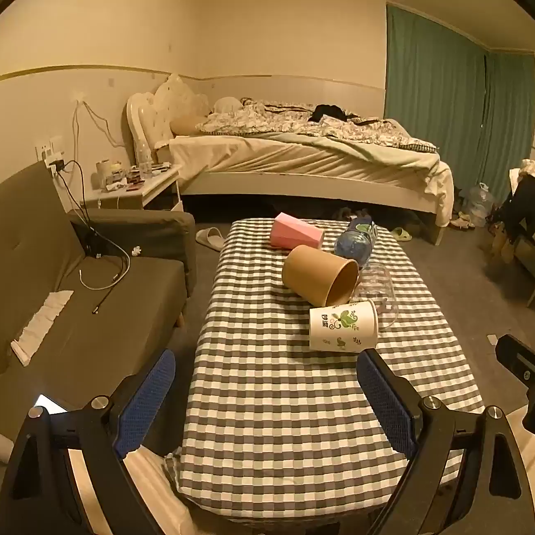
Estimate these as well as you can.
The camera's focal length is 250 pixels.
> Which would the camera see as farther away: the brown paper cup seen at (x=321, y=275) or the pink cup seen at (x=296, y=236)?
The pink cup
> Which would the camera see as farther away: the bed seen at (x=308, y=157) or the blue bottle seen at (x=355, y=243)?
The bed
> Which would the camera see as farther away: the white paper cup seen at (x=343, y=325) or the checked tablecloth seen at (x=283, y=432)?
The white paper cup
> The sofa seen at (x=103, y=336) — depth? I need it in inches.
22.2 inches
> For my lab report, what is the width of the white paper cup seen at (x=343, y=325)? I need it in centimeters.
5.8 centimeters
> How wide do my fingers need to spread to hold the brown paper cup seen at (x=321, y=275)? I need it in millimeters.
76 millimeters
